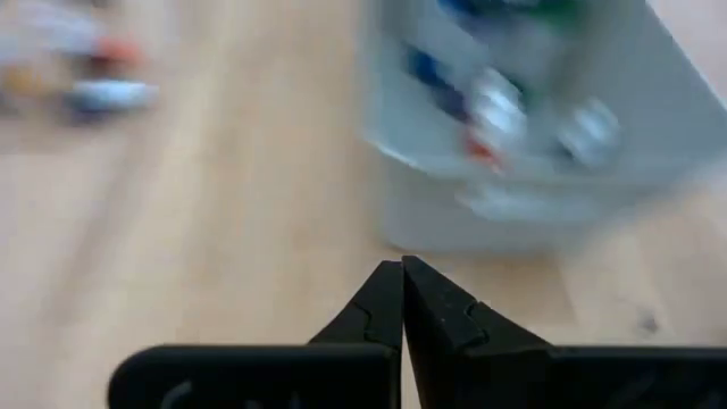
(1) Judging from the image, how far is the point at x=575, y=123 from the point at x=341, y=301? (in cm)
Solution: 17.2 cm
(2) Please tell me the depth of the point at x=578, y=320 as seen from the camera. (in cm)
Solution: 17.9 cm
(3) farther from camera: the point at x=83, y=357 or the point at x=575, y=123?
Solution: The point at x=575, y=123
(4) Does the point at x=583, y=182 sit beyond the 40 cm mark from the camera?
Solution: No
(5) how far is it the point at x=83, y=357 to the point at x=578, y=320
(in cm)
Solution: 23.2 cm
